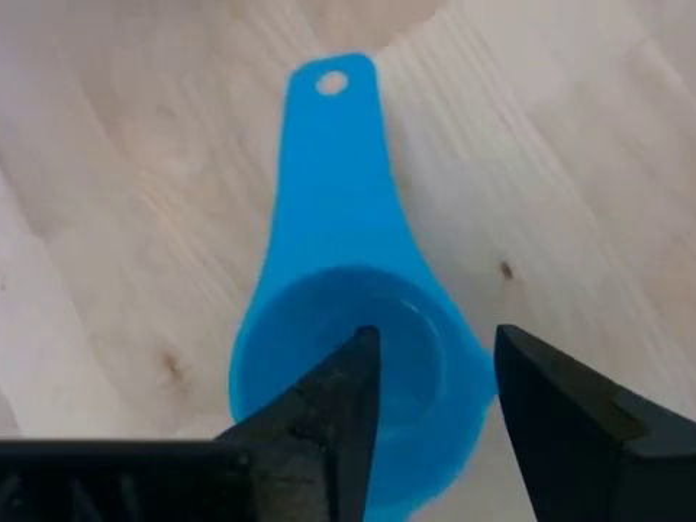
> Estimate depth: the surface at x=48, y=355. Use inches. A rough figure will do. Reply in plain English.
The z-distance from the camera to the surface at x=48, y=355 is 8 inches.
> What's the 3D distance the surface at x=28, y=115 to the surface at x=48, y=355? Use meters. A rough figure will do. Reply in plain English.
Measured point to point, the surface at x=28, y=115 and the surface at x=48, y=355 are 0.10 meters apart.
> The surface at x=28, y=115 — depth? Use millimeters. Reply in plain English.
The camera sees the surface at x=28, y=115 at a depth of 206 millimeters.
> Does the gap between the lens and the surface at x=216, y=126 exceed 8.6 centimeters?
Yes.
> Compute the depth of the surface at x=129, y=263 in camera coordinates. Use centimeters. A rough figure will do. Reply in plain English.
Measured from the camera, the surface at x=129, y=263 is 19 centimeters away.
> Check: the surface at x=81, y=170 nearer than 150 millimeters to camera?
No.
